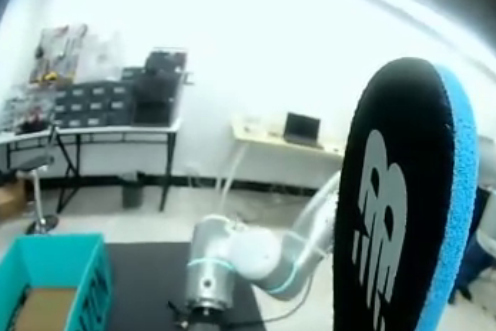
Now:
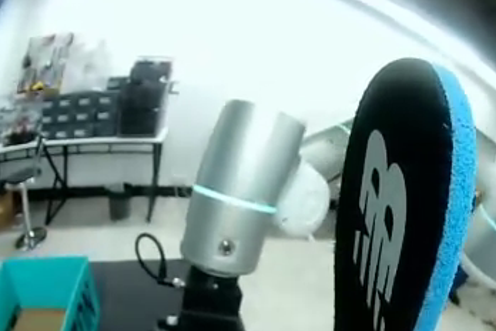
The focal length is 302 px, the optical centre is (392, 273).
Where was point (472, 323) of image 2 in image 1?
[484, 318]
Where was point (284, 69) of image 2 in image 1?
[299, 61]
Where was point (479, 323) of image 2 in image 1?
[491, 318]
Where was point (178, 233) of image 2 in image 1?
[191, 222]
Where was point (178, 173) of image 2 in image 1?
[192, 163]
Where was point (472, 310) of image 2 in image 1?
[484, 305]
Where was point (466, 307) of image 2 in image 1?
[478, 302]
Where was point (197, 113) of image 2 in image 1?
[212, 104]
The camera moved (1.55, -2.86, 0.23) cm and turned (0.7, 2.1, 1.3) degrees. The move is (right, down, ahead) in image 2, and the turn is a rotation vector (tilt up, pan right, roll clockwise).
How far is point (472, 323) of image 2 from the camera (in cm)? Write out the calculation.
Same point in image 1: (484, 318)
Lens distortion: small
Corrected for the turn = (484, 318) rotated by (-0.7, -2.1, -1.3) degrees = (473, 319)
Disparity in y = 319 - 323 = -4 px, too small to triangulate
Depth: about 267.8 cm
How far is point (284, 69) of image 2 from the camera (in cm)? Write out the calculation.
Same point in image 1: (299, 61)
Lens distortion: too large to triangulate
Depth: about 225.7 cm
